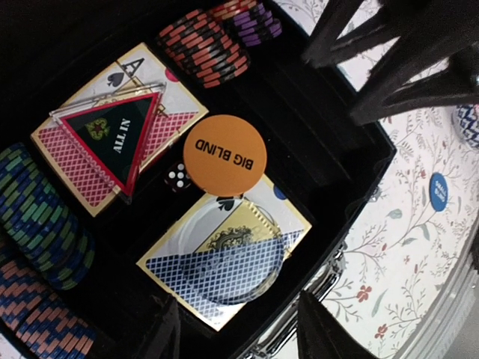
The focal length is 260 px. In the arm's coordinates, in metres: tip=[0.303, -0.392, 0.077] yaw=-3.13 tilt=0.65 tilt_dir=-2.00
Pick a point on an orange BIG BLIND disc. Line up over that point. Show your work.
Orange BIG BLIND disc: at (225, 149)
Spot straight below the gripper: (213, 278)
Offset right in the image ≈ 0.006 m
Offset up in the image ≈ 0.073 m
Image right, in the arm's axes = (cos(yaw), sin(yaw)) = (cos(-3.13), sin(-3.13)) = (-1.000, -0.012)
Image up, in the arm's axes = (-sin(yaw), cos(yaw)) = (0.012, -1.000)
Move = offset right × image right + offset up × image up = 0.006 × (-1.000, -0.012) + 0.073 × (0.012, -1.000) = (-0.005, -0.073) m
Target = tip + move = (0.303, -0.392) + (-0.005, -0.073) = (0.298, -0.465) m
Length of the move = √((-0.005)² + (-0.073)²) = 0.073 m
Lined up already (within 0.02 m)? 0.073 ≥ 0.02, so no
